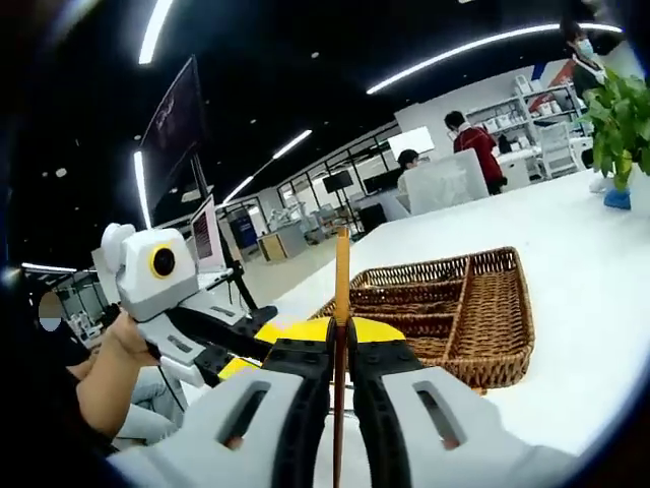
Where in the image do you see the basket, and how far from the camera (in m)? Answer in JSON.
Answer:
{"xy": [477, 305], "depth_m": 0.273}

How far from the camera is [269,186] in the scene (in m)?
5.61

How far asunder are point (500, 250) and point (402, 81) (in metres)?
4.52

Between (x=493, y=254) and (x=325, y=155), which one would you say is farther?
(x=325, y=155)

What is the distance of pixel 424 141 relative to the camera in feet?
8.81

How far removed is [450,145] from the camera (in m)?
4.29

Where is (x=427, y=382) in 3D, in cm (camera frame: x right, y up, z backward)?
(2.9, -5.0, -5.1)

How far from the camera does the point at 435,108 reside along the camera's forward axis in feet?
13.96

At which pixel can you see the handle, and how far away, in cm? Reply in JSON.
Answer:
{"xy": [342, 276], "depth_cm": 10.9}

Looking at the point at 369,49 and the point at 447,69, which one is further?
the point at 447,69

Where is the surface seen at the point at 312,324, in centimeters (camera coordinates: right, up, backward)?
(-1.2, -4.8, -9.8)

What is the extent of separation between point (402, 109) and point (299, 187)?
344.6 cm

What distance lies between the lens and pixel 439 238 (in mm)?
640

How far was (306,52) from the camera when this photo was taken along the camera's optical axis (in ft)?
7.13

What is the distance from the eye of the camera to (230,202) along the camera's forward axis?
17.773 ft

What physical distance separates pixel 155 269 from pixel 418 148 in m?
3.13

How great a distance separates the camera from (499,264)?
31.9cm

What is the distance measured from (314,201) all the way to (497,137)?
4.81 m

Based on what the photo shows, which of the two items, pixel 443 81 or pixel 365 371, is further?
pixel 443 81
